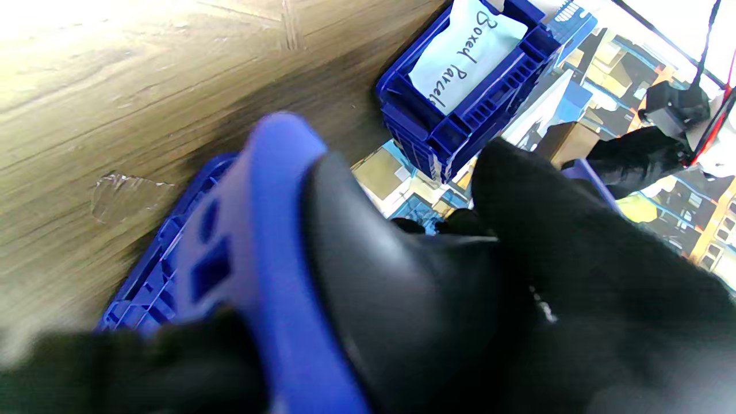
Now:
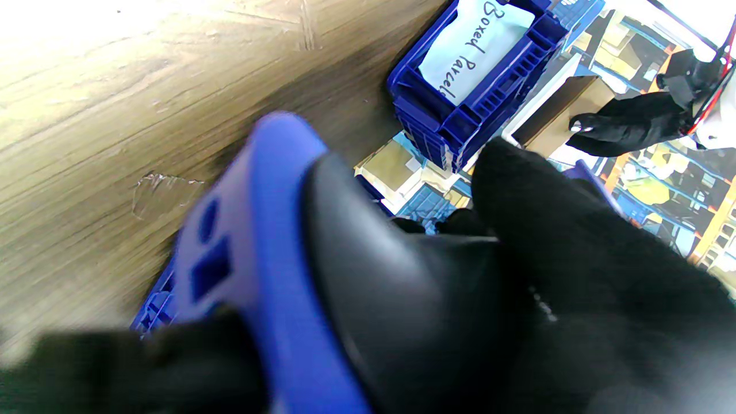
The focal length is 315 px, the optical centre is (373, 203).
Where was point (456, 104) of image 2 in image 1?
[446, 114]
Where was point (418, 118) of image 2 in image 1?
[407, 127]
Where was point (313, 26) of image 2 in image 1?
[296, 25]
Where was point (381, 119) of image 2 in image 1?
[369, 126]
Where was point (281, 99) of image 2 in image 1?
[260, 101]
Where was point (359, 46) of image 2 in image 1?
[346, 50]
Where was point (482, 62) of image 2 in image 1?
[473, 72]
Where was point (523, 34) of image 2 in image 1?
[516, 46]
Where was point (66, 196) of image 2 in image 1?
[11, 196]
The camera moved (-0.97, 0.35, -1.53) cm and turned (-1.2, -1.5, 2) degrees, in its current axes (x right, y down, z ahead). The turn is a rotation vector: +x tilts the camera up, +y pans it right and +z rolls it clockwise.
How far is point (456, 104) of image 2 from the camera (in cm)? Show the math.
Match in image 1: (446, 114)
Lens distortion: small
Corrected for the turn = (446, 114) rotated by (1.2, 1.5, -2) degrees = (452, 104)
Parallax in x = 452 − 456 = -4 px, too small to triangulate
Depth by eye ≈ 40.3 cm
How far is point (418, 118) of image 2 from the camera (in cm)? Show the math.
Match in image 1: (407, 127)
Lens distortion: small
Corrected for the turn = (407, 127) rotated by (1.2, 1.5, -2) degrees = (413, 118)
Parallax in x = 413 − 418 = -5 px, too small to triangulate
Depth by eye ≈ 39.6 cm
